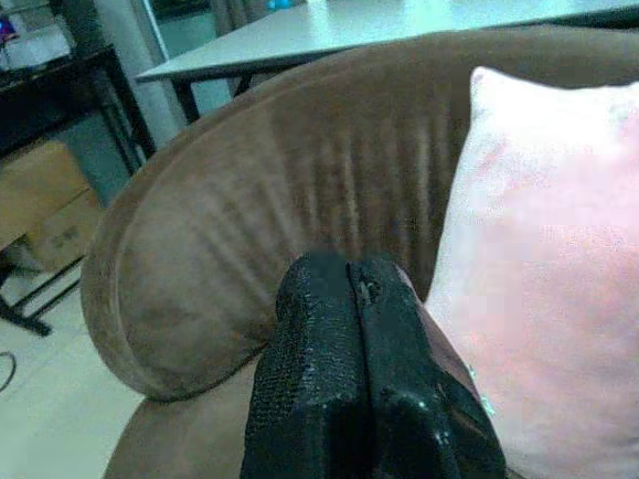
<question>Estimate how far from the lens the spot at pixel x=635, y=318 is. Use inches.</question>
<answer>Approximately 13.7 in.</answer>
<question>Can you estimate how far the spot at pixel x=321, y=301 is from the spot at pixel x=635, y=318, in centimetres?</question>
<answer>Somewhere around 37.1 cm.</answer>
